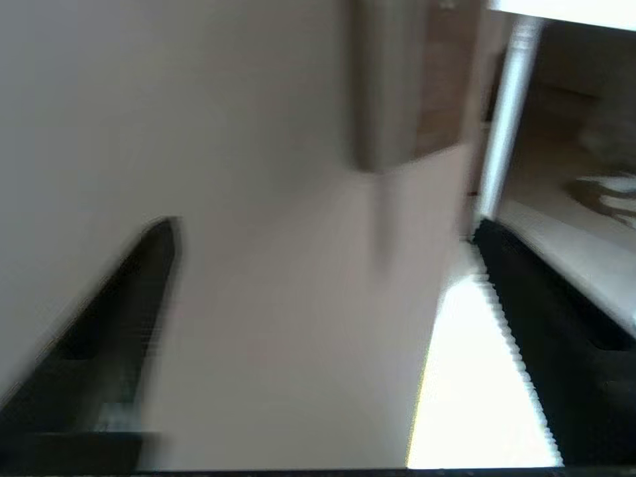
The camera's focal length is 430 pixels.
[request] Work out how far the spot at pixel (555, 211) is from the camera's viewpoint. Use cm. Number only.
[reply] 147.1
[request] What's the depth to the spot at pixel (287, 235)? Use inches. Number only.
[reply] 10.5
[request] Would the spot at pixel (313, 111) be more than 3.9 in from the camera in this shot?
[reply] Yes
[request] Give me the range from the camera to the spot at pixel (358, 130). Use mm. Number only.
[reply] 244
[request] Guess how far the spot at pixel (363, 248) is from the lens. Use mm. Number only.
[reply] 315
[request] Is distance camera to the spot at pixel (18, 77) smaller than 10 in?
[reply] Yes
